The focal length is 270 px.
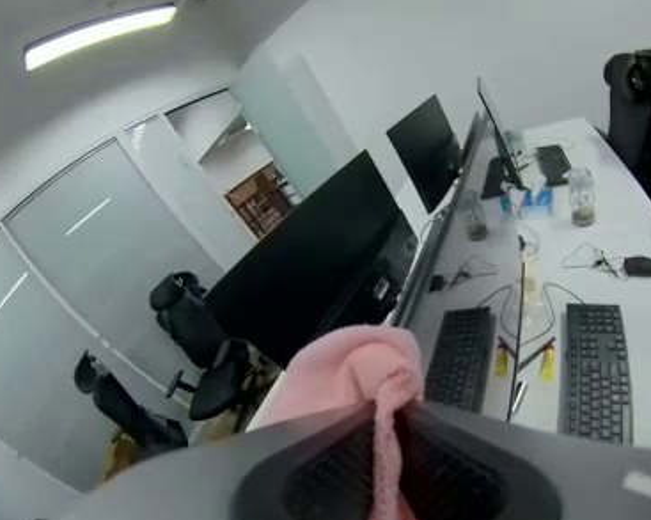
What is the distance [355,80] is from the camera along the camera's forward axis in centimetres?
232.2

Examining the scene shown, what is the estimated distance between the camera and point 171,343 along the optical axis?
2.111m

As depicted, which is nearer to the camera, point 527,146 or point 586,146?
point 586,146

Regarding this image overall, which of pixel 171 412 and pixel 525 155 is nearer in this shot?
pixel 525 155

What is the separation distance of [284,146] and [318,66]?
0.905 m

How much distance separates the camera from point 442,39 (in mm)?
1686

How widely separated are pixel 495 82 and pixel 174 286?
9.419ft

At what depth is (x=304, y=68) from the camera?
2498 mm

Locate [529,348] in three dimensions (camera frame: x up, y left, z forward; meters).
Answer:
(-0.196, -0.441, 0.460)

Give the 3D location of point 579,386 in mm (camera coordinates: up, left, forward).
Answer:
(-231, -452, 321)

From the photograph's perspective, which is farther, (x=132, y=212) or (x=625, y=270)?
(x=132, y=212)

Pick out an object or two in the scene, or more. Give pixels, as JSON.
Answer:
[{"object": "cloth", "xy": [376, 375]}]

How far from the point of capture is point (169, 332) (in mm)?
1878

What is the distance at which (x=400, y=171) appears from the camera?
2704mm

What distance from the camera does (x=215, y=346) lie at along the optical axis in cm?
185.8

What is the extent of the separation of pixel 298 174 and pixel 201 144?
108.7 centimetres

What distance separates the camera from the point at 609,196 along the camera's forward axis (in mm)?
584

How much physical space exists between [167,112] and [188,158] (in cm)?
51.4
